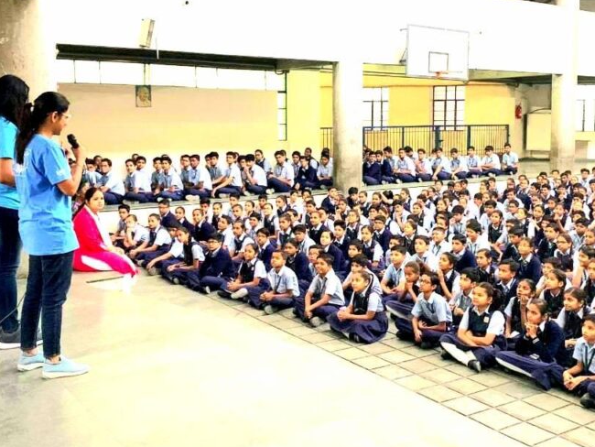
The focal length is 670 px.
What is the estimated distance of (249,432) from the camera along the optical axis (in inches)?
138

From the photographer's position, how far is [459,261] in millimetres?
7274

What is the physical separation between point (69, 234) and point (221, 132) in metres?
10.6

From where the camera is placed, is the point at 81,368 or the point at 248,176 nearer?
the point at 81,368

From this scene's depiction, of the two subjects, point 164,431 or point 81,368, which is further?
point 81,368

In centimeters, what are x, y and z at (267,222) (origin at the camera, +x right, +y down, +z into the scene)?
(-39, -2, 893)

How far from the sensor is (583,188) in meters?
11.7

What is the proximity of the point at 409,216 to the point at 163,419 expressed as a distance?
5.83m

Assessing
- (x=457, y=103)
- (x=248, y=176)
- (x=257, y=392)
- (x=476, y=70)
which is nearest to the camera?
(x=257, y=392)

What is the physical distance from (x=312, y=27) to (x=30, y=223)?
886cm

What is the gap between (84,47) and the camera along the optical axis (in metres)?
11.5

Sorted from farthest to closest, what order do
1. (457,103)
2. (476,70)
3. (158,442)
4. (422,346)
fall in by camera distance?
(457,103)
(476,70)
(422,346)
(158,442)

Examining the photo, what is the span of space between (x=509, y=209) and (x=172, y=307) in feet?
17.1

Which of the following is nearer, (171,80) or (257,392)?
(257,392)

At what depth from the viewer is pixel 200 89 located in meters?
13.8

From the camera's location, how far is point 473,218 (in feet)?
31.2

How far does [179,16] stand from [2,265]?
6946 mm

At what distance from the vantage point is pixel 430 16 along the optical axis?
13.4m

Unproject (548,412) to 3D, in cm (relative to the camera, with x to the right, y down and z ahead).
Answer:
(159, 119, 419)

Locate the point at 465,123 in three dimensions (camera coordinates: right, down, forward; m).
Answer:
(5.45, -3.25, 21.23)

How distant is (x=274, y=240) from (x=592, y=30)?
1247 cm

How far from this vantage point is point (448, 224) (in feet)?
29.5

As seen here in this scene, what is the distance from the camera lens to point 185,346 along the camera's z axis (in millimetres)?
4968
